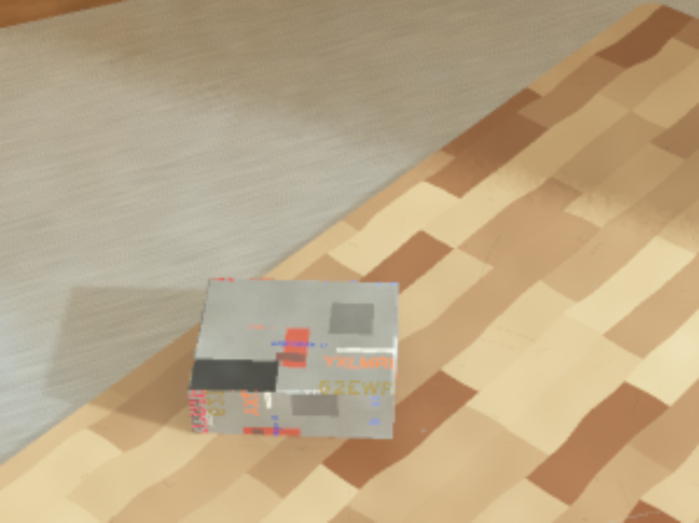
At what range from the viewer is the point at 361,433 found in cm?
70.6

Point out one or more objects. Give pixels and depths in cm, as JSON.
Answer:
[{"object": "box", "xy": [295, 358], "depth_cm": 70.7}]

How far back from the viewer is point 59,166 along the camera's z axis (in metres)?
0.859

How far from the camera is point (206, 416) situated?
705 millimetres

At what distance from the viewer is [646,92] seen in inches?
35.33

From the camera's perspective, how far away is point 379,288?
739 millimetres
